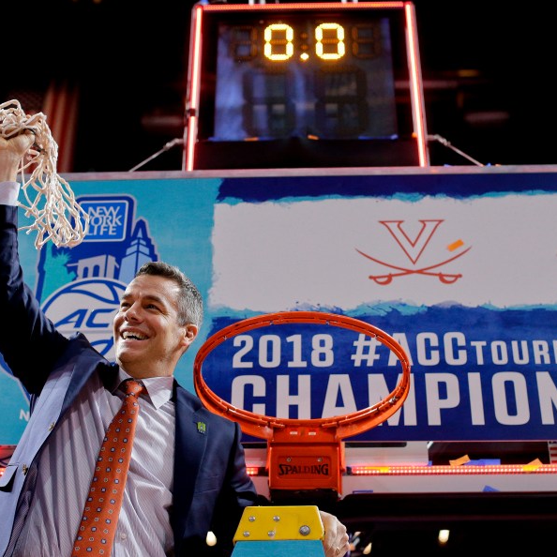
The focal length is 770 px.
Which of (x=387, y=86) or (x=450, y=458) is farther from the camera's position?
(x=387, y=86)

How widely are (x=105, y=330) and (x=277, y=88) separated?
2329mm

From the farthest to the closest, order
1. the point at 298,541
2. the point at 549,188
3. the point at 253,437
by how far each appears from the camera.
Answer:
1. the point at 549,188
2. the point at 253,437
3. the point at 298,541

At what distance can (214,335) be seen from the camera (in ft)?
11.2

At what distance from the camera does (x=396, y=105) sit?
5.26 m

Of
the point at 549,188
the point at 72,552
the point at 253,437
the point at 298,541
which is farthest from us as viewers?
the point at 549,188

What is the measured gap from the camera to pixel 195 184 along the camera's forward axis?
4.41 meters

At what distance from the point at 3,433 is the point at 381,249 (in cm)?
211

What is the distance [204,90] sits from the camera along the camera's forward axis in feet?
17.5

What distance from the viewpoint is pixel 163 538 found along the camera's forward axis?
221 centimetres

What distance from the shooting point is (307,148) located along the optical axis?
5034 millimetres

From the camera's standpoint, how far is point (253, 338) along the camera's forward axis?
3858 millimetres

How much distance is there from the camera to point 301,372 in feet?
12.2

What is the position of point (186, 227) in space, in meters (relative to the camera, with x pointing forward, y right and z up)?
(4.22, -0.51, 0.28)

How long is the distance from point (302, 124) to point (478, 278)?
5.79 ft

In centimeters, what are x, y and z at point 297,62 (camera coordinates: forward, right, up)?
(546, 14, 154)

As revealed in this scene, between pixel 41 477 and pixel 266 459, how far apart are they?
1447mm

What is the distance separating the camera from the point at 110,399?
2.39 m

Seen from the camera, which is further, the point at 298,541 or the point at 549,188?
the point at 549,188

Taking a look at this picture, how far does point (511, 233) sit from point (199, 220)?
5.63 feet

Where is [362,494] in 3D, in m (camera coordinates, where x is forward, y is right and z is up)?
(3.19, 0.35, -0.90)

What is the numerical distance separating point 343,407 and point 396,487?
435 mm
